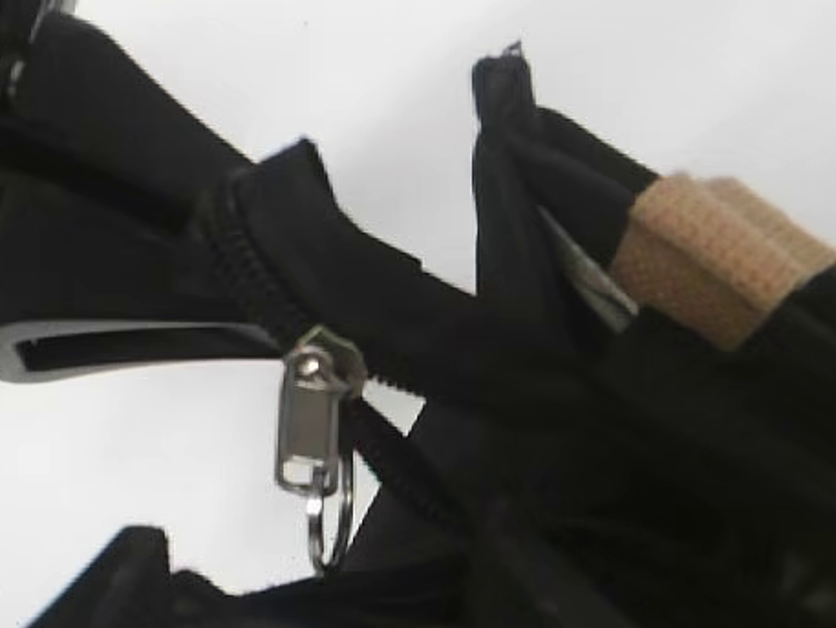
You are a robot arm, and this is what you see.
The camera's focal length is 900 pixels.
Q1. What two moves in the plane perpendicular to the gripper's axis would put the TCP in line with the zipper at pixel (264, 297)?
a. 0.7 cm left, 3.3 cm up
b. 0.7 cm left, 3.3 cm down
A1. a

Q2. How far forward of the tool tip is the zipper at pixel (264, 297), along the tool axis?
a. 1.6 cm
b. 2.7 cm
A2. b

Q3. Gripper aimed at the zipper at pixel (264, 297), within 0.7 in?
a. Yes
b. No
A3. b

